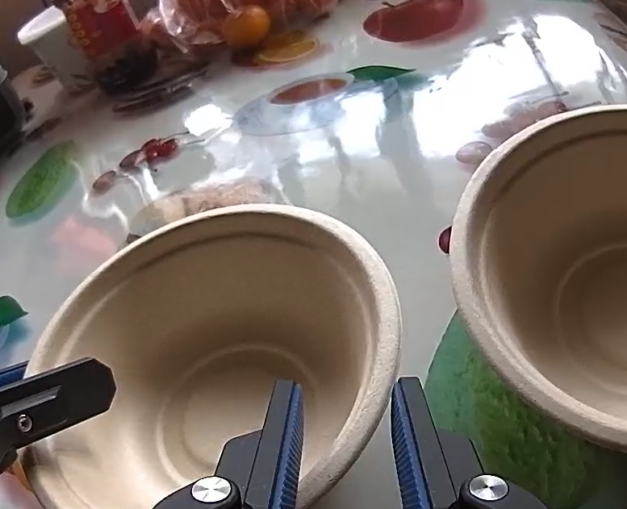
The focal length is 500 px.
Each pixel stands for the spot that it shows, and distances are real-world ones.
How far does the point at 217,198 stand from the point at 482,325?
18.5 centimetres

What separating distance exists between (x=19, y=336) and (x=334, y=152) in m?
0.213

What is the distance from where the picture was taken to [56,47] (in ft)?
1.374

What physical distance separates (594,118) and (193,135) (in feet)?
0.832

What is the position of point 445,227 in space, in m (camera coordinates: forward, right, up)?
(0.214, 0.058, 0.012)

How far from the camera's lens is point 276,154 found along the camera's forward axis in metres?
0.284

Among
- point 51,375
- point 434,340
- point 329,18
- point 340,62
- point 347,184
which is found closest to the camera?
point 51,375

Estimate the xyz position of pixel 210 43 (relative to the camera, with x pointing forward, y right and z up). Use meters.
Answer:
(0.386, -0.088, 0.178)

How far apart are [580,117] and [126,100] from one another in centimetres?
37.2

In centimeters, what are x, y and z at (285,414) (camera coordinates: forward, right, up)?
(10.2, -0.6, -3.4)

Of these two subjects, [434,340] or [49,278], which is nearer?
[434,340]

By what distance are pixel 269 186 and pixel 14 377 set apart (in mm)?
164

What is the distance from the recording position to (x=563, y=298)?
0.550ft

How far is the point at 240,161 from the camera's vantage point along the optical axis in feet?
0.951

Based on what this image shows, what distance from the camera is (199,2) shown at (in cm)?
37.6

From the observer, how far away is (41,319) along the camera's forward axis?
0.256m

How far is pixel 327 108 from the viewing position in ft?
0.983

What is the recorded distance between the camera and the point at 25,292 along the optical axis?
27.7 cm

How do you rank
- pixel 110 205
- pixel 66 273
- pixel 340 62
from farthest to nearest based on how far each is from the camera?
1. pixel 340 62
2. pixel 110 205
3. pixel 66 273

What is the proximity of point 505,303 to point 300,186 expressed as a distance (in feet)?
0.461

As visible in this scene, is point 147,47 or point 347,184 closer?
point 347,184

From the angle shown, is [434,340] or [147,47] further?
[147,47]

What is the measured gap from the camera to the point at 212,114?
33.8cm
